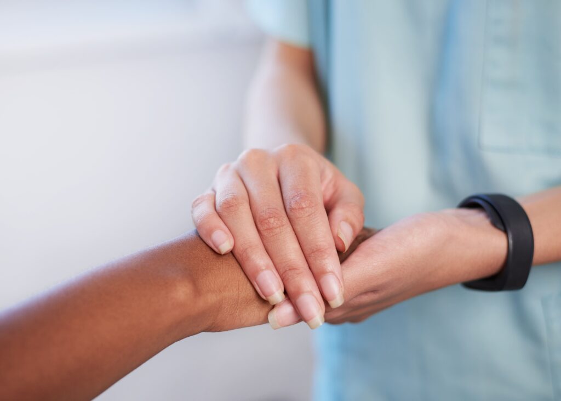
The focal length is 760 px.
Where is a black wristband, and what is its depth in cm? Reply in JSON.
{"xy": [516, 237], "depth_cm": 44.4}
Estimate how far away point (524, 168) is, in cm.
48.6
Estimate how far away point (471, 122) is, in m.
0.495
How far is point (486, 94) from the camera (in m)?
0.490
